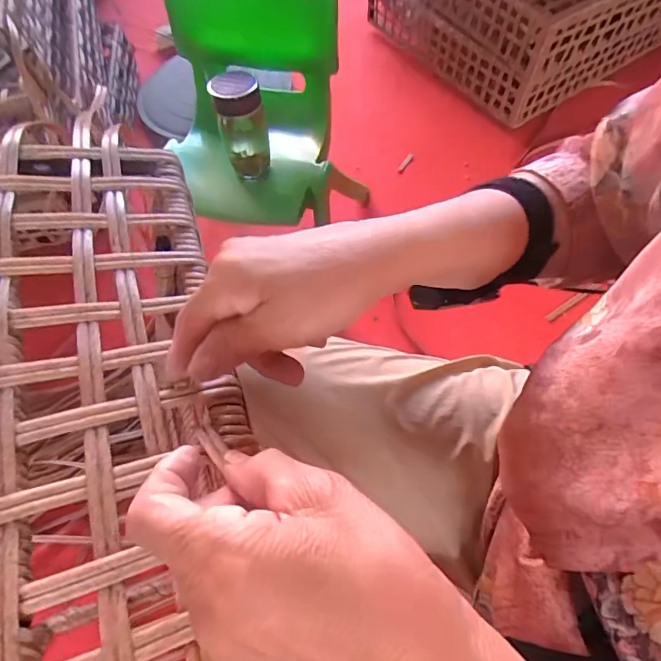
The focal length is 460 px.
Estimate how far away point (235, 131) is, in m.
0.769
